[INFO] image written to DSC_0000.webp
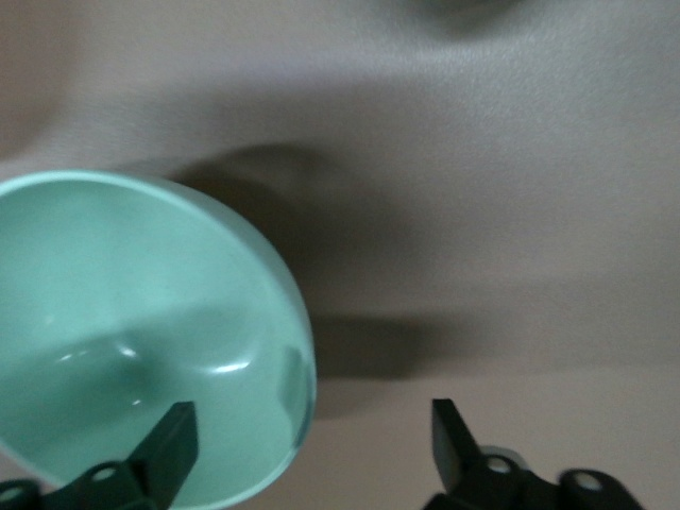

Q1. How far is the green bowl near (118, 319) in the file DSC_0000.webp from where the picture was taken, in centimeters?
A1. about 19.0 centimetres

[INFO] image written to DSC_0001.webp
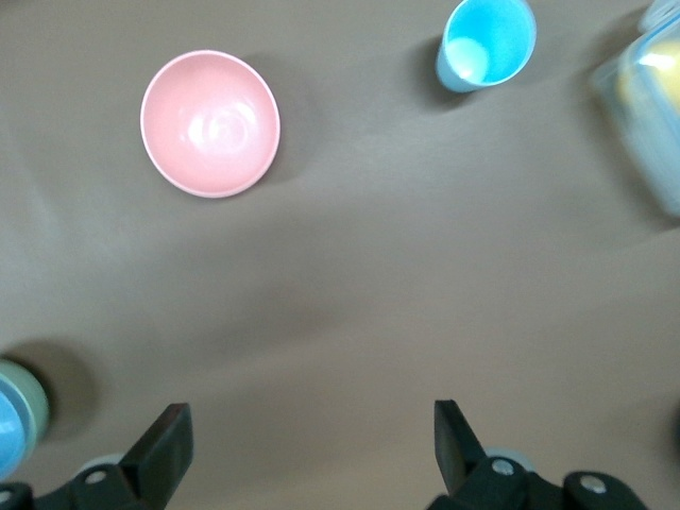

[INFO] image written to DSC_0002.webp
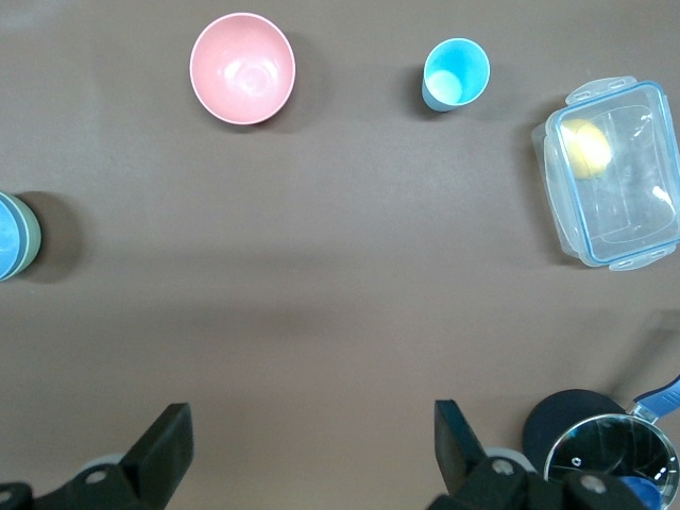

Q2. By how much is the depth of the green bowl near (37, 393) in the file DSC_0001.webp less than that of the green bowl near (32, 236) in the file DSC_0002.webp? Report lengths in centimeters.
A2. 8.4 centimetres

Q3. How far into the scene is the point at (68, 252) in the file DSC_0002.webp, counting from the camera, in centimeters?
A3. about 60.7 centimetres

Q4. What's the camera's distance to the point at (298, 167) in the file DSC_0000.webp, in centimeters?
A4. about 16.5 centimetres

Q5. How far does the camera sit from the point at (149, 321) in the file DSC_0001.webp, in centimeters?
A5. about 49.2 centimetres

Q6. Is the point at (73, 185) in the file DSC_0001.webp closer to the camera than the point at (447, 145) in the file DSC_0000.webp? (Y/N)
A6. N

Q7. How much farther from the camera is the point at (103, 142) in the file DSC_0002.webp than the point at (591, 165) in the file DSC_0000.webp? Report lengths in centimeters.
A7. 43.2 centimetres

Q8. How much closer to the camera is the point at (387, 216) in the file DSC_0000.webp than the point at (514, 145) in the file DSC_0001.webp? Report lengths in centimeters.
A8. 28.2 centimetres

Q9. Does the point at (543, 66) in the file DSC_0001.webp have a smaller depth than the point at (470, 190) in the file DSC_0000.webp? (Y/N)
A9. N

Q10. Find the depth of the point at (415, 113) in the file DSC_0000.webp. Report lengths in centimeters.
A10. about 15.3 centimetres

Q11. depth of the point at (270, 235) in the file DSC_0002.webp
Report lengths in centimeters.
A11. about 59.3 centimetres

